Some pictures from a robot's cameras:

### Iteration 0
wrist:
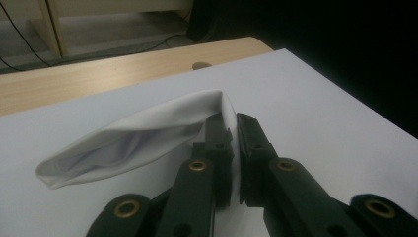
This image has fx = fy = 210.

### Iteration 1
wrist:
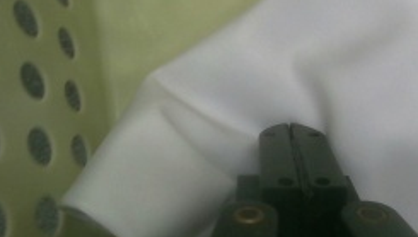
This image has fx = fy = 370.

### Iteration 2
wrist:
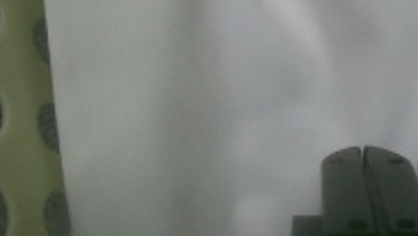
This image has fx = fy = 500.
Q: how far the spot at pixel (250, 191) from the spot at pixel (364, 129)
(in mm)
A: 28 mm
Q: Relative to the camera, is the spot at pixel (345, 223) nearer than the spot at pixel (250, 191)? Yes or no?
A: Yes
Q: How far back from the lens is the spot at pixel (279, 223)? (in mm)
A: 101 mm
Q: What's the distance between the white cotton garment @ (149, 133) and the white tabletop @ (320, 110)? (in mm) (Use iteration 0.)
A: 369 mm
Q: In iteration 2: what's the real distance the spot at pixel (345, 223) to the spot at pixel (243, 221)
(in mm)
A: 30 mm
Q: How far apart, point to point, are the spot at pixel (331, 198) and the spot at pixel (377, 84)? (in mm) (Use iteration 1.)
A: 47 mm
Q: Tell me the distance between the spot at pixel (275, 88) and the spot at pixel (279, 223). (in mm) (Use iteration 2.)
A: 29 mm
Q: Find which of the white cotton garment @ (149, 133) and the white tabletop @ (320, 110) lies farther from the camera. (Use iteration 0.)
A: The white tabletop
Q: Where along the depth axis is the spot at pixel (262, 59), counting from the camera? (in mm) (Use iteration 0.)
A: 475 mm
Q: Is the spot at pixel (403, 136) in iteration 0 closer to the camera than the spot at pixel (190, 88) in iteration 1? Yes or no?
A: No
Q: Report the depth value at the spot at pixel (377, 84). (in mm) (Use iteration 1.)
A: 104 mm
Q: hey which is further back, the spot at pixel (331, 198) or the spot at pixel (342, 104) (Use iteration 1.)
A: The spot at pixel (342, 104)
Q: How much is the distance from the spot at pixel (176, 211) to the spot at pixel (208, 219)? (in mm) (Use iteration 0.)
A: 8 mm
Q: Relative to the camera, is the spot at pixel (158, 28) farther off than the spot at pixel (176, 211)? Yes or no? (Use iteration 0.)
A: Yes
